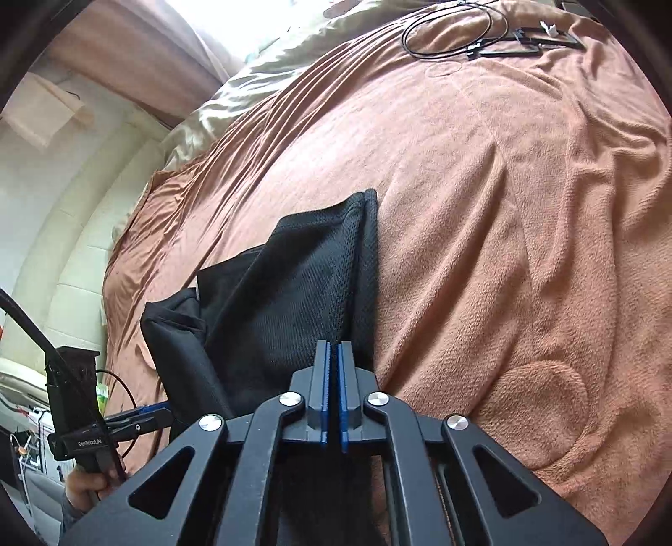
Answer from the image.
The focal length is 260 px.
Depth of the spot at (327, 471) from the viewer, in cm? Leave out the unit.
10.5

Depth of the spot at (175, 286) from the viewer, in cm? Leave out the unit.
44.6

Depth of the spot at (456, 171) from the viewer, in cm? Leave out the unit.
16.0

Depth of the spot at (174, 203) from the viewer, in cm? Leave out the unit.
80.1

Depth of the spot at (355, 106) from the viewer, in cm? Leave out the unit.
32.1

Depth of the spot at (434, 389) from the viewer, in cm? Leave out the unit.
10.9

